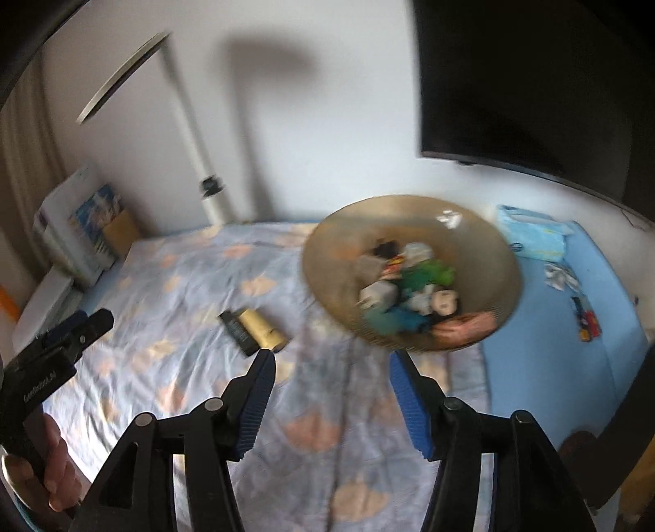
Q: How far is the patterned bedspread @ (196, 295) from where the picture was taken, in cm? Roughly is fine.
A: Estimated at 36 centimetres.
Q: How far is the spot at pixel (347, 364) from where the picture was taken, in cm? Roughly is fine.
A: Estimated at 26 centimetres.
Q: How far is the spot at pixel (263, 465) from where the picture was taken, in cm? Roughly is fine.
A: Estimated at 19 centimetres.
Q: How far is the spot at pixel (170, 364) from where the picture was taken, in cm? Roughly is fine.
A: Estimated at 28 centimetres.
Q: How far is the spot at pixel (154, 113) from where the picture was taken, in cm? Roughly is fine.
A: Estimated at 32 centimetres.
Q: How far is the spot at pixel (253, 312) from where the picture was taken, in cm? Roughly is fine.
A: Estimated at 32 centimetres.
